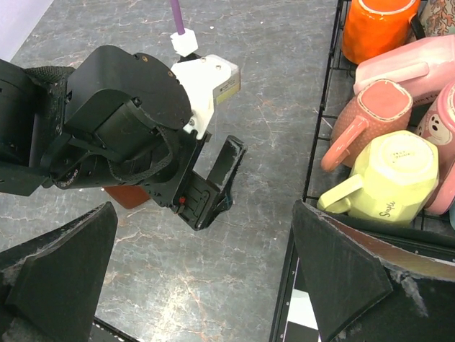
**If the image is covered over from the top downward, is the yellow cup near (389,187) hidden before the orange mug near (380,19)?
Options: no | yes**
no

**Want the orange mug closer to the image centre? Push it from which side, left or right?
Options: right | left**
right

**If the items were listed from top to bottom as they appear in the image, would the yellow cup near (389,187) come before the orange mug?
Options: yes | no**
no

